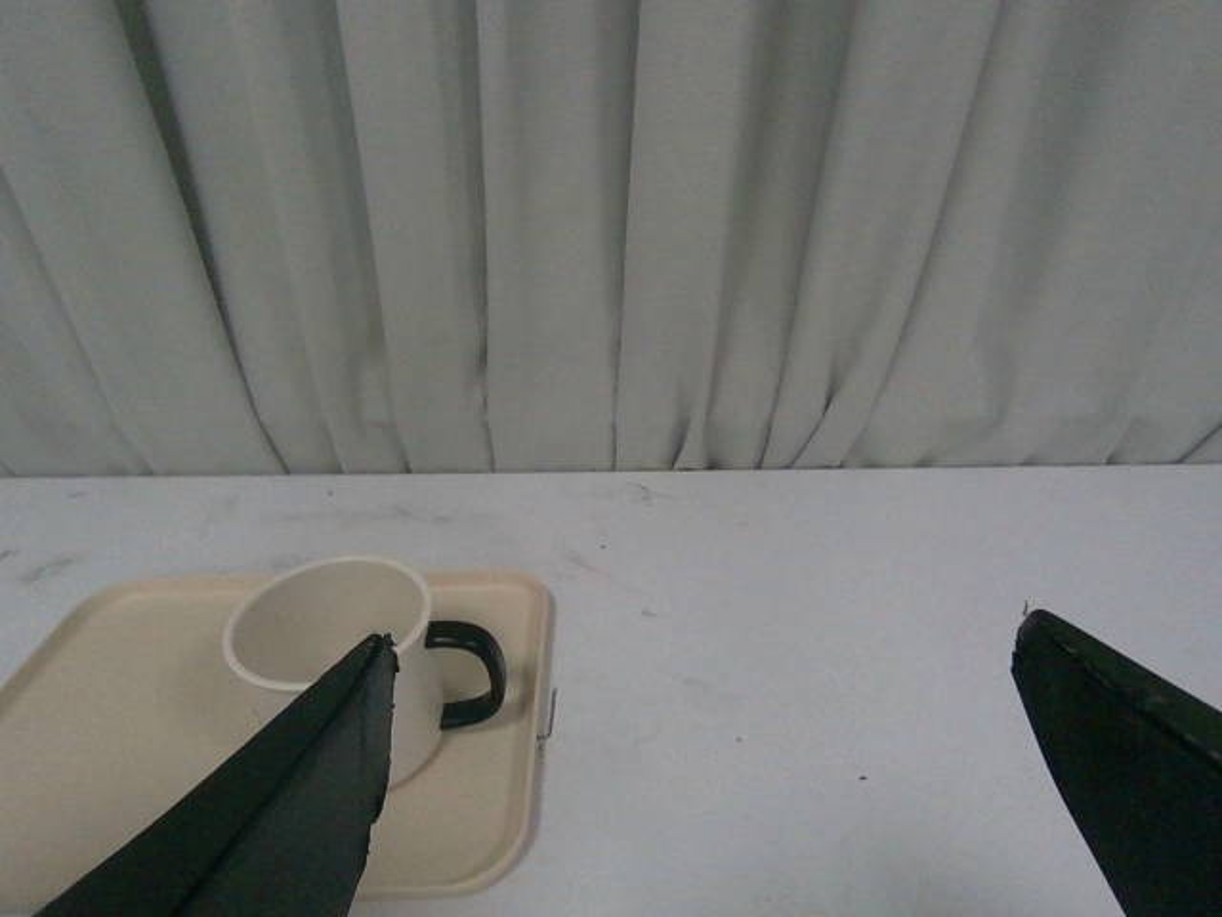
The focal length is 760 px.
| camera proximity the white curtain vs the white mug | the white mug |
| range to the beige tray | 43 cm |
